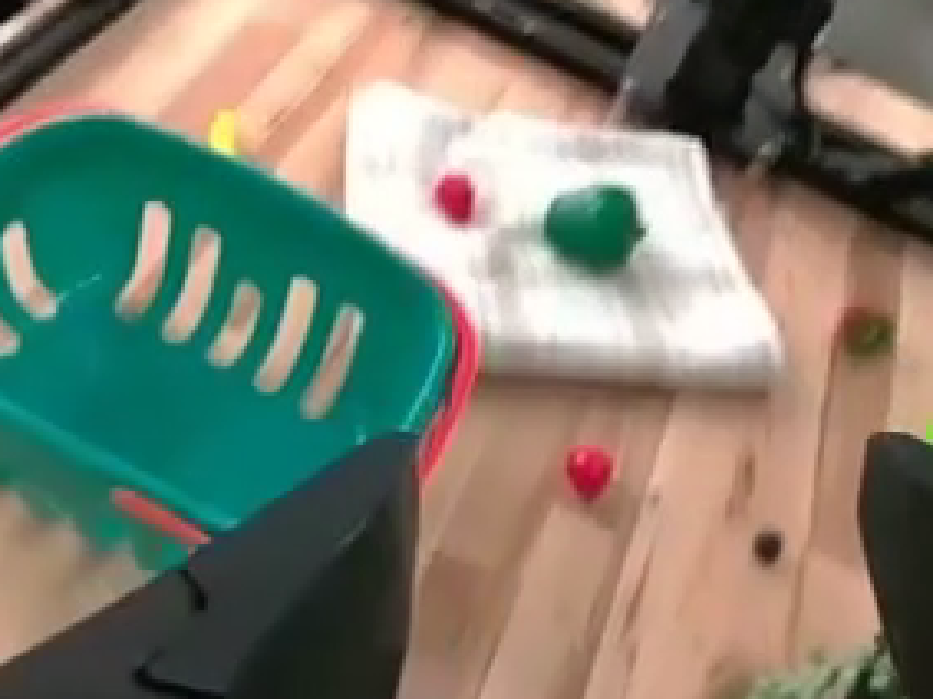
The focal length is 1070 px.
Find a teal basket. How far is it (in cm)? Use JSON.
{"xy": [143, 331], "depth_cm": 52.3}
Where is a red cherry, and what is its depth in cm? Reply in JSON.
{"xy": [591, 469], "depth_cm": 54.8}
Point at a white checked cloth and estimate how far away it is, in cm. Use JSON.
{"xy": [664, 324], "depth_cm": 61.6}
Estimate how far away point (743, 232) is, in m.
0.740
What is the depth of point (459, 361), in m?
0.468
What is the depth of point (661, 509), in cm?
56.2
